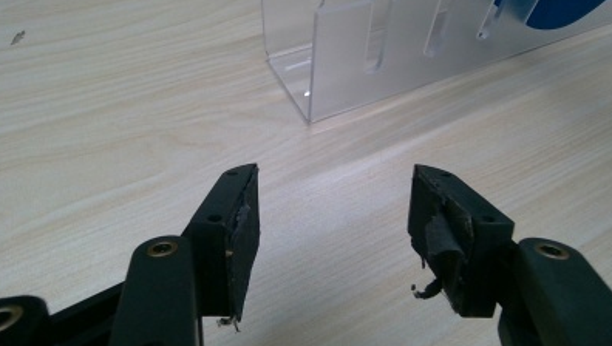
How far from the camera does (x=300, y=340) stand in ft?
0.427

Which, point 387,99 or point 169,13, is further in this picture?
point 169,13

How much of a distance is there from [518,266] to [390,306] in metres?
0.081

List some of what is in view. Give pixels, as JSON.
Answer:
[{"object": "clear rack", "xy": [351, 59]}]

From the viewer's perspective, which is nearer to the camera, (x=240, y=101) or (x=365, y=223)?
(x=365, y=223)

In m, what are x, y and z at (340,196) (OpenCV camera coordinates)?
(0.017, 0.012, 0.168)

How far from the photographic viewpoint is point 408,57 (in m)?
0.184

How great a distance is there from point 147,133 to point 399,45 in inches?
5.66

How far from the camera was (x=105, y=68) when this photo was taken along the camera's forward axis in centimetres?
21.4

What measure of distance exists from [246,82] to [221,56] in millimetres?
31

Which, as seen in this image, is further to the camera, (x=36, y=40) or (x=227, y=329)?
(x=36, y=40)

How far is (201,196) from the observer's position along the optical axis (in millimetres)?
165

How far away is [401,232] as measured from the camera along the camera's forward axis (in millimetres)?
158

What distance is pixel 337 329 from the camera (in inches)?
5.23

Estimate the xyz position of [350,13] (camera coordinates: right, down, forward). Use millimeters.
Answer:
(19, -69, 143)

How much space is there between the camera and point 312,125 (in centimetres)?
19.4

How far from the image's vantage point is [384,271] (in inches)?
5.78
